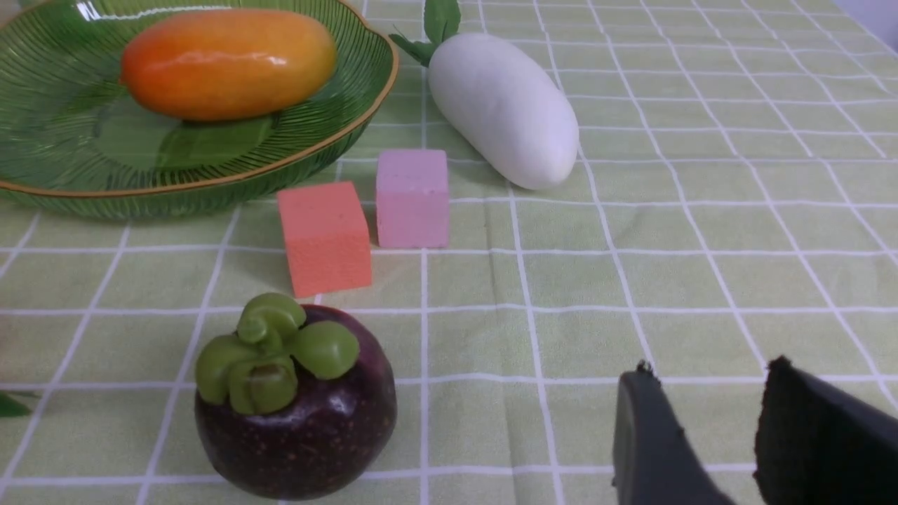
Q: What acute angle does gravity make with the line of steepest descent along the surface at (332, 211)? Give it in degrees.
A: 87°
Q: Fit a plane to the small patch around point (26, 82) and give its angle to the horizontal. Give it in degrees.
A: 45°
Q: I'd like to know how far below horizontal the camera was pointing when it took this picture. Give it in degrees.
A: 43°
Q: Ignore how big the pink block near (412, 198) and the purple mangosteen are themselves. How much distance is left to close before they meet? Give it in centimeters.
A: 8.4 cm
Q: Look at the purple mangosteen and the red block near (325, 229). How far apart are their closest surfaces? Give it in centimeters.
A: 5.4 cm
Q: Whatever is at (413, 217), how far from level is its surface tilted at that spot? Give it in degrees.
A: 89°
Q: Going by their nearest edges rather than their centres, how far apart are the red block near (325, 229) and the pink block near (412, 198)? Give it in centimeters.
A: 1.0 cm
